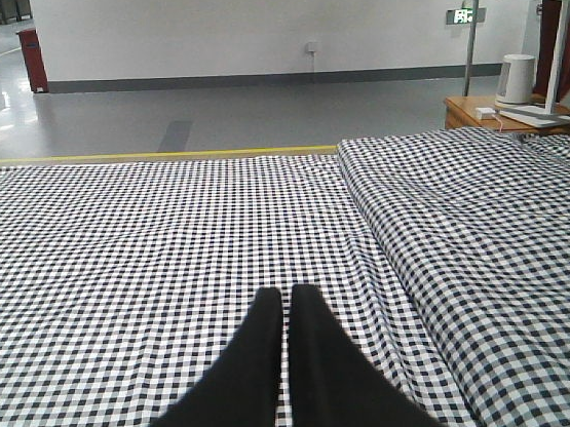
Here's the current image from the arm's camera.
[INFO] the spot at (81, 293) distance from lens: 35.8 inches
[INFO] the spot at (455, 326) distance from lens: 28.2 inches
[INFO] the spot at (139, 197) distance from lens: 50.4 inches
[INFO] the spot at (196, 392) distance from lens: 2.9 inches
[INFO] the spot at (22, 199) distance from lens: 50.7 inches
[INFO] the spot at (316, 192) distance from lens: 50.0 inches
